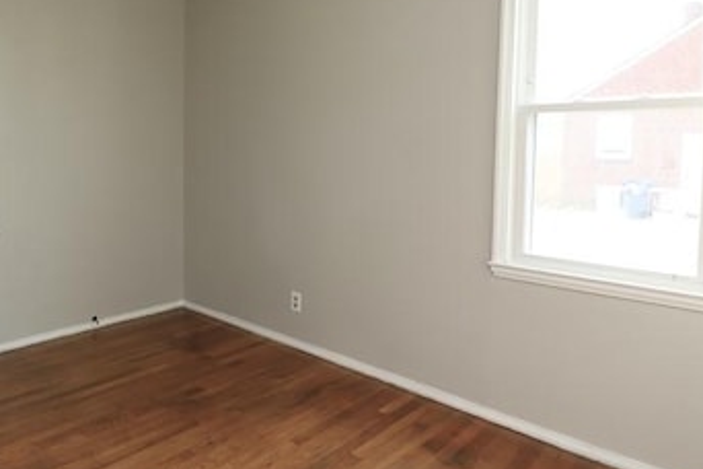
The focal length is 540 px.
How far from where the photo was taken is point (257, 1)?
11.2 feet

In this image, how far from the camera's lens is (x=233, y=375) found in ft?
10.2

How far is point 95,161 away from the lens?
3.48m

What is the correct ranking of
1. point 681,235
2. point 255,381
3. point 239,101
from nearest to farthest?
point 681,235 → point 255,381 → point 239,101

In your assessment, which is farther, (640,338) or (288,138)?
(288,138)

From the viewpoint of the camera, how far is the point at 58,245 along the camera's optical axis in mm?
3350

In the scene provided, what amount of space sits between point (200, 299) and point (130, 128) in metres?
1.42

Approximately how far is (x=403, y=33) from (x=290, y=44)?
0.82 meters

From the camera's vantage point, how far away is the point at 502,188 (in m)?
2.67

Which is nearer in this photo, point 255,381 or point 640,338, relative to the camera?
point 640,338

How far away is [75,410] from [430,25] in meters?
2.61

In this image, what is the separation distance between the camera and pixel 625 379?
2.49 metres

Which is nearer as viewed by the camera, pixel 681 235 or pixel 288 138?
pixel 681 235

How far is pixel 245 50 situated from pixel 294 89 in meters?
0.54

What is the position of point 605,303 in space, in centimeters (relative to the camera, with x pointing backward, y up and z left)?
(-250, -26, -101)

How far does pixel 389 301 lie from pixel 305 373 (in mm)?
648

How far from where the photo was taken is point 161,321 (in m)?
3.88

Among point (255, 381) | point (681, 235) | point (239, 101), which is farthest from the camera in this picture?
point (239, 101)

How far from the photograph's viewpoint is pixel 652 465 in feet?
8.15

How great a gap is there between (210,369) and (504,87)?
2190 millimetres

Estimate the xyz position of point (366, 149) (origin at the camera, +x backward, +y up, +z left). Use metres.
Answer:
(-3.09, 0.49, -0.06)

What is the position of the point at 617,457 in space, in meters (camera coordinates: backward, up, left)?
(-2.55, -0.89, -1.05)

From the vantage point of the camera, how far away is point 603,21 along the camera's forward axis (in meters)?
2.43
